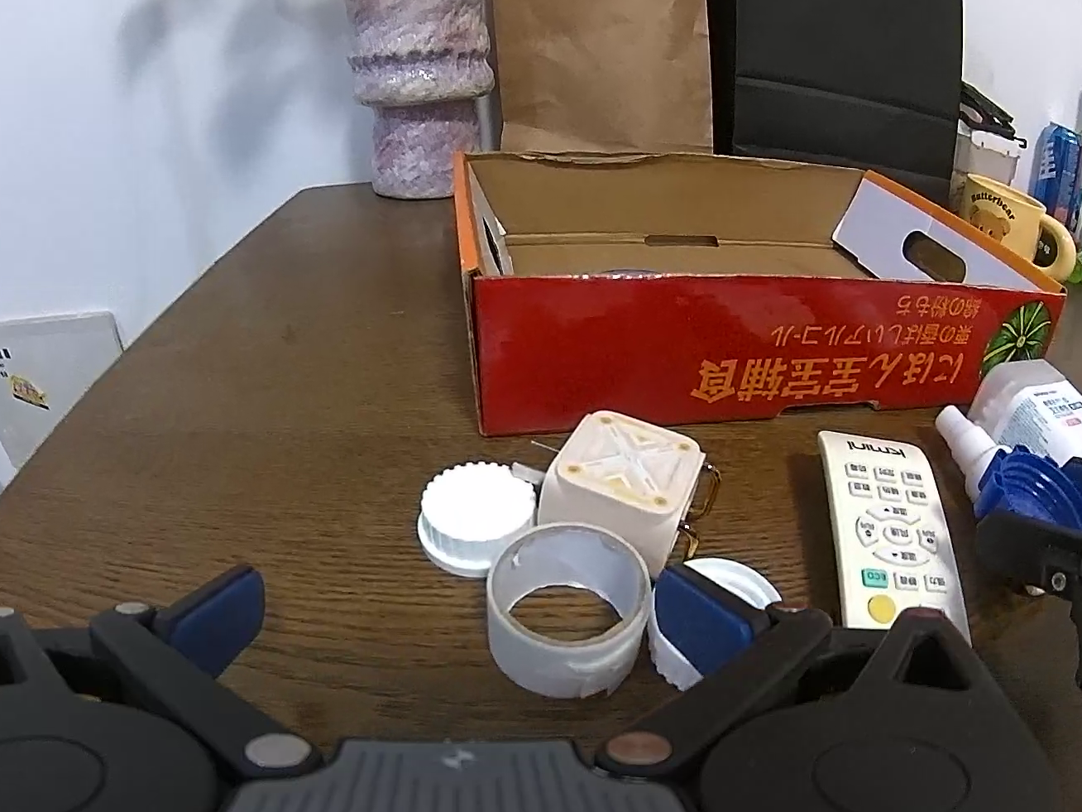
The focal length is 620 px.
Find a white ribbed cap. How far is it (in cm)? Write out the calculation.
Position in the image: (477, 516)
Endpoints: (430, 558), (510, 470)
Apparent span = √((510 − 430)² + (558 − 470)²) = 119 px
Actual span ≈ 4.0 cm
Depth = focal length × actual span / apparent span = 620 × 4.0 / 119 = 20.8 cm
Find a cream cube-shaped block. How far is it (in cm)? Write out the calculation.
Position in the image: (618, 492)
Endpoints: (555, 456), (687, 513)
Apparent span = √((687 − 555)² + (513 − 456)²) = 144 px
Actual span ≈ 4.4 cm
Depth = focal length × actual span / apparent span = 620 × 4.4 / 144 = 18.9 cm
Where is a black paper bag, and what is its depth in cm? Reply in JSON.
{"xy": [837, 24], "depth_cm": 39.8}
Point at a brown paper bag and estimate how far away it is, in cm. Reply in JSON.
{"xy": [601, 40], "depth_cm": 48.8}
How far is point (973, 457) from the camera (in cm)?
19.0
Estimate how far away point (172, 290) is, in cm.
77.1
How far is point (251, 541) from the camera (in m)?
0.21
